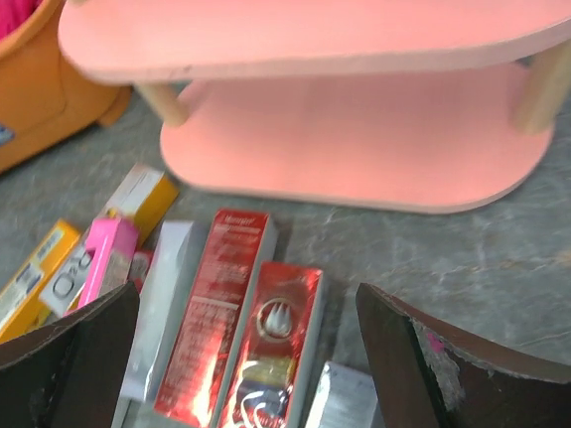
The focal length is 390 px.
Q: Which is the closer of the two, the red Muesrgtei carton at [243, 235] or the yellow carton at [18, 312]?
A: The red Muesrgtei carton
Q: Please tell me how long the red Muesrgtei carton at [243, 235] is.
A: 19.2 cm
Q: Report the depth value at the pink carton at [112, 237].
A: 36.9 cm
